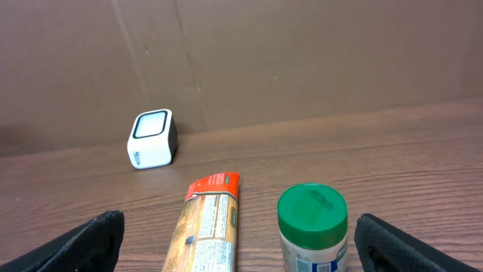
up or down in the cam view to aim at the long orange-ended packet
Return JSON.
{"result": "down"}

Tell me which way, left or right, the TCP should go for the long orange-ended packet. Return JSON.
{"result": "left"}

Is the long orange-ended packet beyond where the jaws end up after a 3.9 inches advance along their pointing direction? Return JSON.
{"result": true}

